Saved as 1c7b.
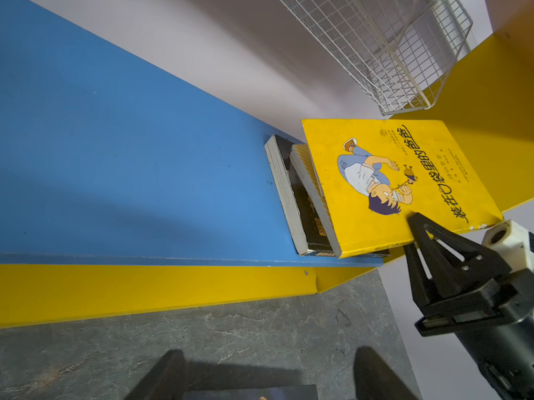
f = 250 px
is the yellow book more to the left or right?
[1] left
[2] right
[2]

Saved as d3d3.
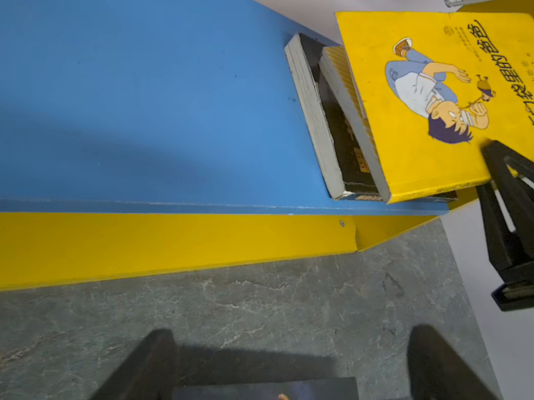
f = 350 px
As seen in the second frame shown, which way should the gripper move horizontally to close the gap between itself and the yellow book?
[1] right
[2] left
[1]

